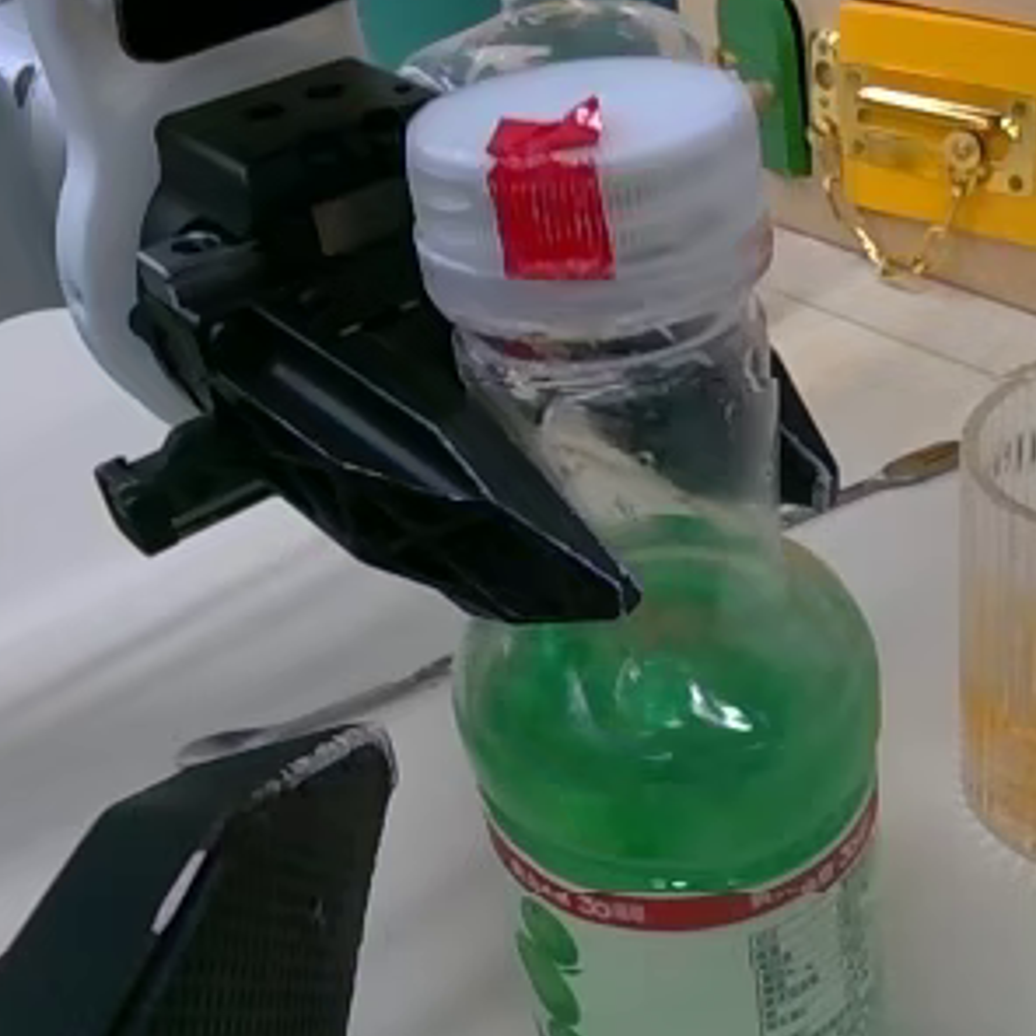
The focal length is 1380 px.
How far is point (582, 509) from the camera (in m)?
0.159
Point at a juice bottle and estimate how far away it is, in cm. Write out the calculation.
Pixel: (670, 757)
Edge pixels: (458, 720), (864, 627)
Apparent size = √((864 − 458)² + (720 − 627)²) = 417 px
True size ≈ 5.5 cm
Depth = focal length × true size / apparent size = 1380 × 5.5 / 417 = 18.2 cm
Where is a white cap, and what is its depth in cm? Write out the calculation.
Pixel: (677, 250)
Edge pixels: (418, 219), (762, 178)
Apparent size = √((762 − 418)² + (219 − 178)²) = 346 px
True size ≈ 3.5 cm
Depth = focal length × true size / apparent size = 1380 × 3.5 / 346 = 14.0 cm
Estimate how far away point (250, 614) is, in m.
0.406
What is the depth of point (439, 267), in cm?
14.0
